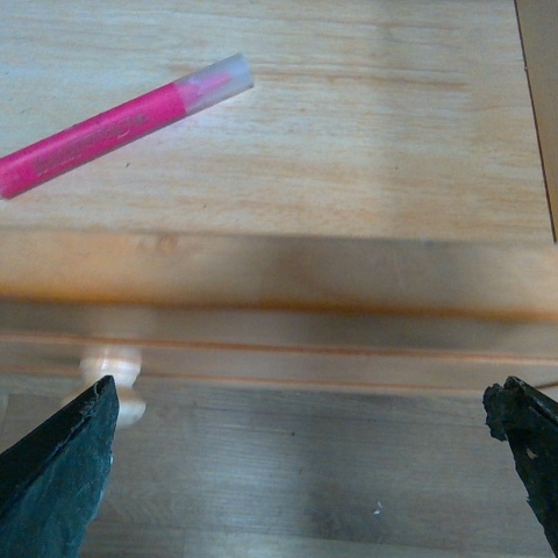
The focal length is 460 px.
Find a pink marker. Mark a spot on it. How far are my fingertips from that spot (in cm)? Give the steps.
Where the fingertips would meet: pixel (300, 388), depth ≈ 10.0 cm
Pink marker: pixel (23, 169), depth ≈ 19.7 cm
Forward = object depth − fingertip depth = 19.7 − 10.0 = 9.7 cm
Right of the fingertips ≈ -11.1 cm
Down from the fingertips ≈ -7.2 cm
Distance = √(forward² + right² + down²) = √(9.7² + (-11.1)² + (-7.2)²) = 16.4 cm
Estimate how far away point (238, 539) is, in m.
0.423
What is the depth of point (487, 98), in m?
0.214
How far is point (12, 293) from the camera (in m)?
0.080
